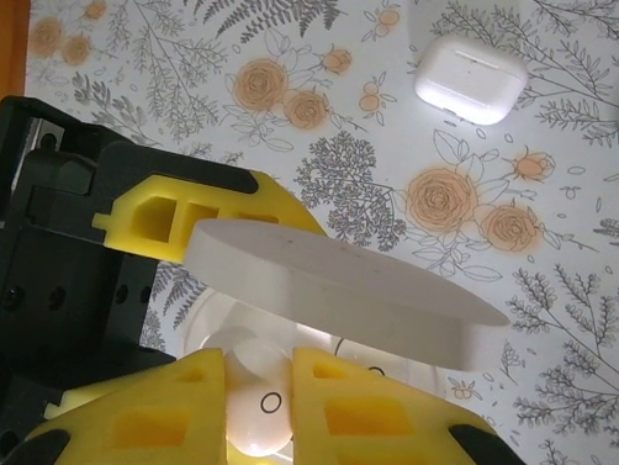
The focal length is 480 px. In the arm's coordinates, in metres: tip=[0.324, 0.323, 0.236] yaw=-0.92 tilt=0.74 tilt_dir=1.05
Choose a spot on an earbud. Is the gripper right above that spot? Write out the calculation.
Earbud: pixel (258, 411)
Spot straight below the gripper: (257, 374)
Error right in the picture ≈ 0.000 m
Error up in the picture ≈ -0.007 m
Picture right, in the arm's axes = (cos(yaw), sin(yaw)) = (cos(-0.92), sin(-0.92)) = (0.606, -0.796)
Picture up, in the arm's axes = (-sin(yaw), cos(yaw)) = (0.796, 0.606)
Move = error right × picture right + error up × picture up = 0.000 × (0.606, -0.796) + (-0.007) × (0.796, 0.606) = (-0.006, -0.004) m
New position = tip + move = (0.324, 0.323) + (-0.006, -0.004) = (0.318, 0.319) m
Distance to move = √((-0.006)² + (-0.004)²) = 0.007 m
Lined up (within 0.02 m)? 0.007 < 0.02, so yes
